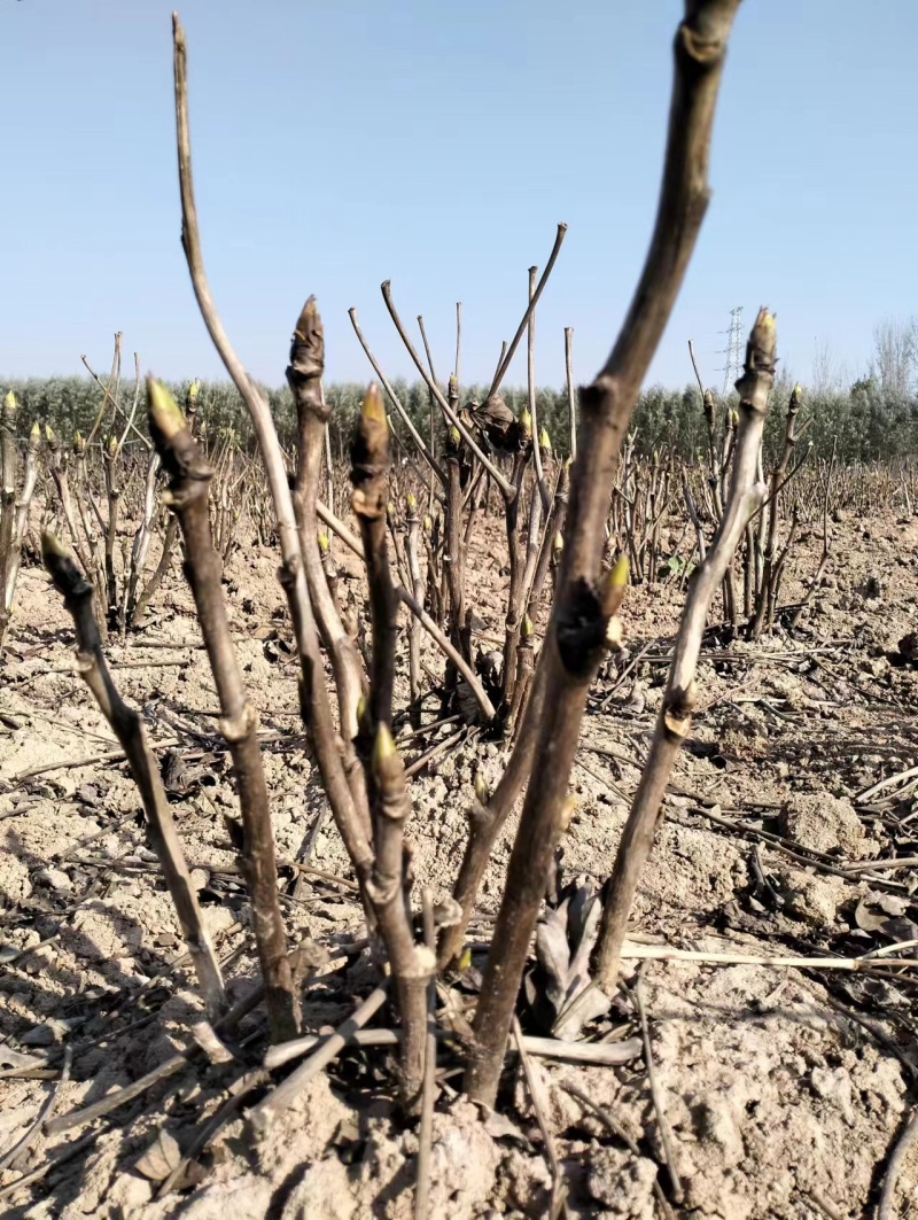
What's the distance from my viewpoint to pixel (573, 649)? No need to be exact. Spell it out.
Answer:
thirty-four centimetres
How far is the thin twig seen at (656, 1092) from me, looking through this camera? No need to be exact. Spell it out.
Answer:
forty-five centimetres
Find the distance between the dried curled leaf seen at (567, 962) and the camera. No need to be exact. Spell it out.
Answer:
forty-eight centimetres
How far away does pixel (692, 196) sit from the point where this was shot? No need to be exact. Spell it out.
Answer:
thirty centimetres
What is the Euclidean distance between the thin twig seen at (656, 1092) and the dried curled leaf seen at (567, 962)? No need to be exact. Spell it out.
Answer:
six centimetres
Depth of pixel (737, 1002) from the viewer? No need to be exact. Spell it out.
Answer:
fifty-two centimetres
